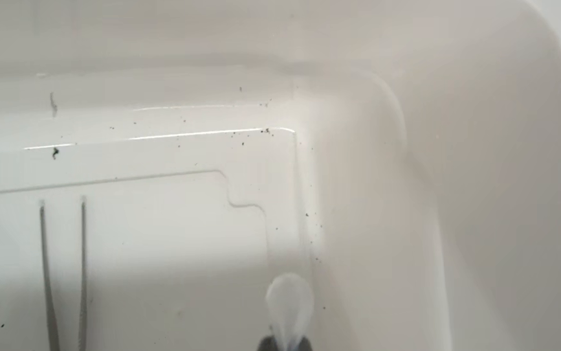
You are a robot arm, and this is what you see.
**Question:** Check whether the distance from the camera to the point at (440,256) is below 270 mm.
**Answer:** Yes.

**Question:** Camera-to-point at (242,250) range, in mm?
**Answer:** 250 mm.

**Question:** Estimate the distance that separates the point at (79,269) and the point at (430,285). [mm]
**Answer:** 175 mm.

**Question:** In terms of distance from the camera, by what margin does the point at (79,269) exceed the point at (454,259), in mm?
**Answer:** 98 mm.

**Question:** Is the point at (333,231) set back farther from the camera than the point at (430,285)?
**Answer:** Yes.

